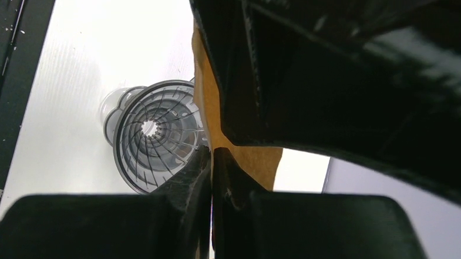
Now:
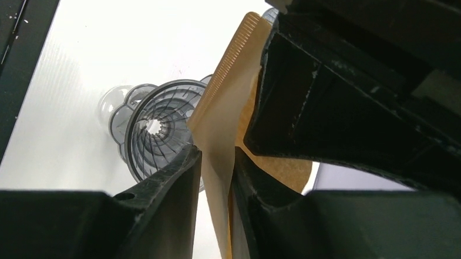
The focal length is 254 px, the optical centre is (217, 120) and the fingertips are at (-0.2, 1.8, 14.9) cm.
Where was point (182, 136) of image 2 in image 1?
[176, 136]
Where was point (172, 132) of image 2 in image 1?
[168, 133]
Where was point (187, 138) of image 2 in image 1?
[182, 138]
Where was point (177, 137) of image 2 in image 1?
[172, 137]
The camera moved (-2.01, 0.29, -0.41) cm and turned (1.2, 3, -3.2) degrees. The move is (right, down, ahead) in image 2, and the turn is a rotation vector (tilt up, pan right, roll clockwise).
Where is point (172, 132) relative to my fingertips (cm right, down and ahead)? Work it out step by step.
Match in image 1: (168, 133)
Lens distortion: small
Without the rotation = (168, 133) rotated by (-1.2, -3, 3.2) degrees = (153, 135)
Parallax in x = 153 - 172 = -19 px
Pixels from centre = 153 - 217 = -64 px
Depth = (focal length · move right - pixels from centre · move ahead) / parallax = (254 · (-2.01) - (-64) · (-0.41)) / (-19) = (-510.54 - 26.24) / (-19) = -536.78 / (-19) = 28.3 cm
Right of the camera = (x - centre x) · depth / focal length = (172 - 217) · 28.3 / 254 = -5.0 cm
Down from the camera = (y - centre y) · depth / focal length = (132 - 120) · 28.3 / 254 = 1.3 cm
Offset = (right, down, depth) - fingertips = (-5.0, 1.3, 28.3) - (-0.2, 1.8, 14.9) = (-4.8, -0.5, 13.4) cm
Between the fingers? no
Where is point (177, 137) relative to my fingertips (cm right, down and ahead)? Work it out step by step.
Match in image 1: (172, 137)
Lens distortion: small
Without the rotation = (172, 137) rotated by (-1.2, -3, 3.2) degrees = (157, 140)
Parallax in x = 157 - 177 = -20 px
Pixels from centre = 157 - 217 = -60 px
Depth = (focal length · move right - pixels from centre · move ahead) / parallax = (254 · (-2.01) - (-60) · (-0.41)) / (-20) = (-510.54 - 24.6) / (-20) = -535.14 / (-20) = 26.8 cm
Right of the camera = (x - centre x) · depth / focal length = (177 - 217) · 26.8 / 254 = -4.2 cm
Down from the camera = (y - centre y) · depth / focal length = (137 - 120) · 26.8 / 254 = 1.8 cm
Offset = (right, down, depth) - fingertips = (-4.2, 1.8, 26.8) - (-0.2, 1.8, 14.9) = (-4.0, 0.0, 11.9) cm
Between the fingers? no
